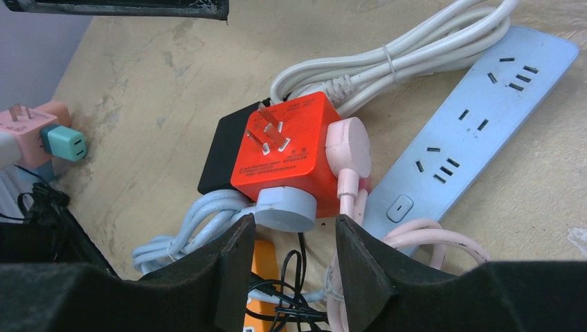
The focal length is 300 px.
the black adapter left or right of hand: Left.
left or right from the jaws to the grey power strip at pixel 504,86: Right.
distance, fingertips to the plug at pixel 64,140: 0.415 m.
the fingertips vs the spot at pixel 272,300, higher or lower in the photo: Higher.
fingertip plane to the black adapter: 0.061 m.
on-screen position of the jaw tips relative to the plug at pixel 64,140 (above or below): Below.
